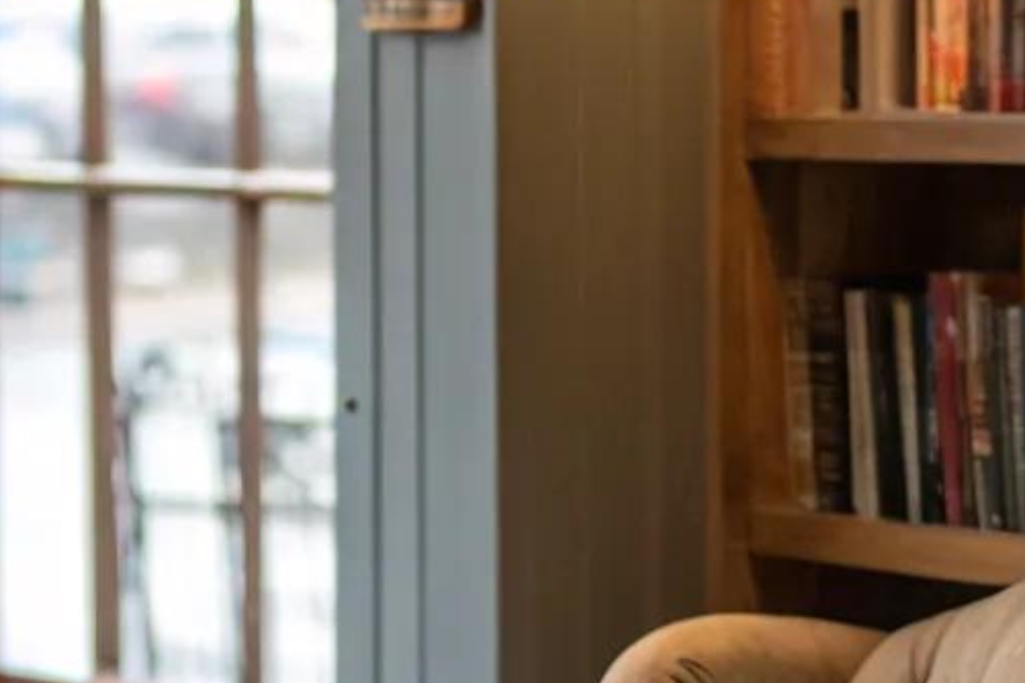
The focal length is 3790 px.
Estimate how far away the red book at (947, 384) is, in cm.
331.6
